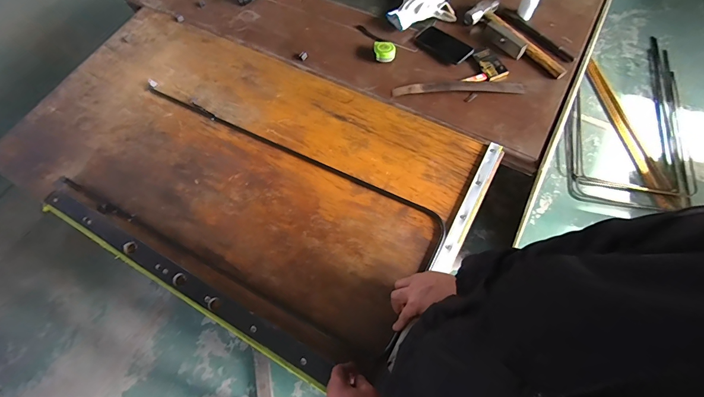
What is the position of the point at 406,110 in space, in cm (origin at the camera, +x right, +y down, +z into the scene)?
(13.8, -22.2, 87.1)

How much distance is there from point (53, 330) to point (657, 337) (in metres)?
1.948

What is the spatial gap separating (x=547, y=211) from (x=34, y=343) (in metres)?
2.247

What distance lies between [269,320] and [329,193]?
0.996 feet

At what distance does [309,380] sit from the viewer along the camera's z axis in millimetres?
642

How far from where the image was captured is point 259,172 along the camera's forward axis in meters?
0.837

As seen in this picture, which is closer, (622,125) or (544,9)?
(544,9)

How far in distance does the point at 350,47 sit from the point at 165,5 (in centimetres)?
64.6

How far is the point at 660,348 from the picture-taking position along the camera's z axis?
0.626 feet

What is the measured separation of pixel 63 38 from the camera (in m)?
1.904

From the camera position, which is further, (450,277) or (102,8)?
(102,8)

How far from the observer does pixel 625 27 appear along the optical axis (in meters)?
1.941

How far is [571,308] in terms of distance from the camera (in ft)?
0.824

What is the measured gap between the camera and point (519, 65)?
89.7 cm

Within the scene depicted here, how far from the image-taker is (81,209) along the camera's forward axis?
0.818 meters

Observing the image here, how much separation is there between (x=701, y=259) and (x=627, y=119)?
6.305 ft

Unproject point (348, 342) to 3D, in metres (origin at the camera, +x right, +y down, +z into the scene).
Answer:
(-0.008, 0.280, 0.668)

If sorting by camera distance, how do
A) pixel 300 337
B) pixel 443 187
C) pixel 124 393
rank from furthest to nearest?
pixel 124 393 > pixel 443 187 > pixel 300 337

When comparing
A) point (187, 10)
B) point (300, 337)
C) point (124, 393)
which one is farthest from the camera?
point (124, 393)

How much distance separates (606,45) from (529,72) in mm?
1448

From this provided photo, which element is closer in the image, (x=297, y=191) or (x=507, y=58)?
(x=297, y=191)

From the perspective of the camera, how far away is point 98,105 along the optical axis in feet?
3.109

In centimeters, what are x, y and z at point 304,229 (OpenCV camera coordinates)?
(-10.8, 7.0, 77.2)
